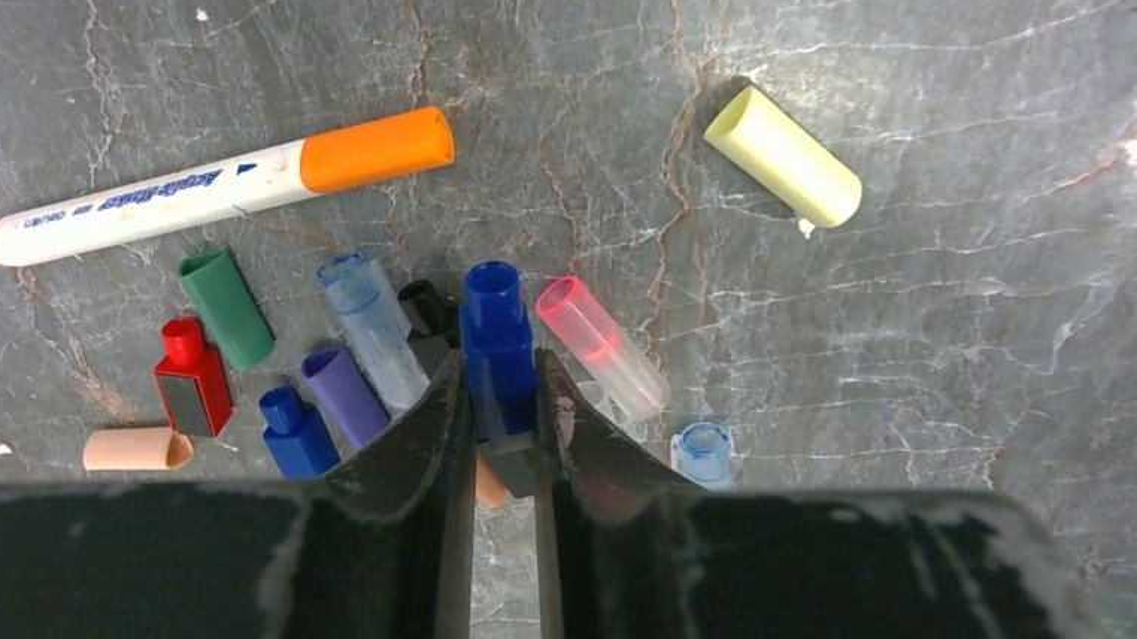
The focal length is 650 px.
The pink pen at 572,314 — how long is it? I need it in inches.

1.6 in

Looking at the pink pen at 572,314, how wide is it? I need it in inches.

0.5 in

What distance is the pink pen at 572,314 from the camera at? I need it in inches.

5.7 in

